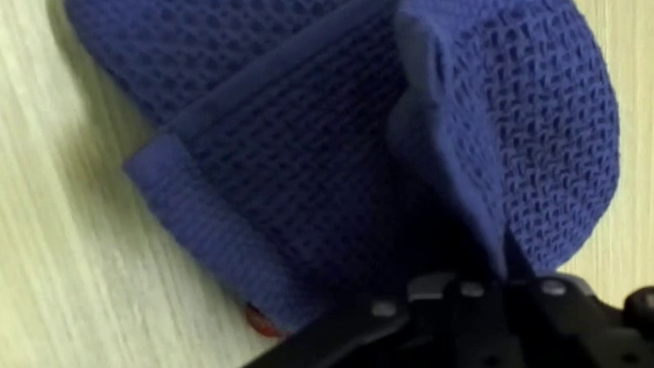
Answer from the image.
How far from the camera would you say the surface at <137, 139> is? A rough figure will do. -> 184 mm
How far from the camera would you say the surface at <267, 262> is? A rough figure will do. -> 179 mm
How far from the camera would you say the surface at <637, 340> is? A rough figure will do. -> 98 mm
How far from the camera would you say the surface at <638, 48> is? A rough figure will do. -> 366 mm
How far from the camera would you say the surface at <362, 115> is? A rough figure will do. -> 171 mm
